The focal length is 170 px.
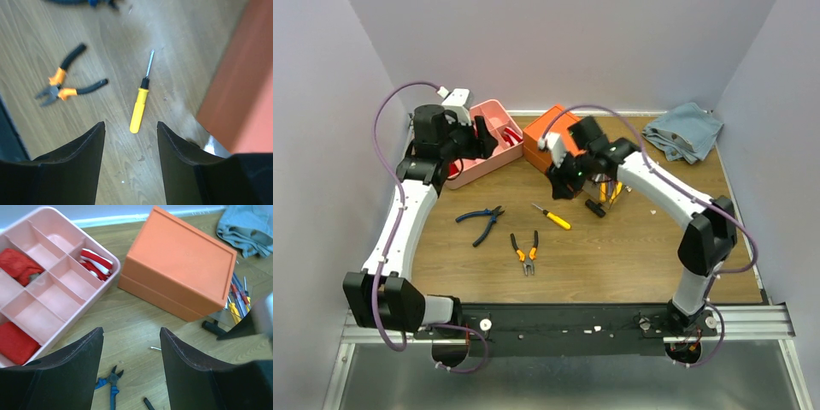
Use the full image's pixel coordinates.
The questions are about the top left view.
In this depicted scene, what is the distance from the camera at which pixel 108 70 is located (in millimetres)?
302

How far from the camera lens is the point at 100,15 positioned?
0.29 metres

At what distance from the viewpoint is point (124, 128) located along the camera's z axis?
313mm

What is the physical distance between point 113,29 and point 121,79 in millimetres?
89

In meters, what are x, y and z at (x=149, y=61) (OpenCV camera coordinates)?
(0.021, -0.073, 0.292)

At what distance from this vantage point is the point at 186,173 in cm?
6.1

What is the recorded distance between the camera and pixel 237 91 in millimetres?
181

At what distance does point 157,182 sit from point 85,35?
0.30m

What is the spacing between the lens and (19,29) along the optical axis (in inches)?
12.21

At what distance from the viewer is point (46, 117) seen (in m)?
0.33

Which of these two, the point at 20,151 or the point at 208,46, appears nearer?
the point at 208,46

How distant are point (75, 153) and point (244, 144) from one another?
142 mm

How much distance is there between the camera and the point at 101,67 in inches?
11.92

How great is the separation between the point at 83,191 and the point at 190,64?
25.6 cm

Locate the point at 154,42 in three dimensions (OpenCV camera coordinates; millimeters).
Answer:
(29, -104, 287)

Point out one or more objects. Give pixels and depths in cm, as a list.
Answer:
- yellow-handled screwdriver (140, 108): 28.9 cm

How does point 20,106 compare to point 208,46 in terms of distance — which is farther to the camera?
point 20,106

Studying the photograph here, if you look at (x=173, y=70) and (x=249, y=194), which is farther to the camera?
(x=173, y=70)
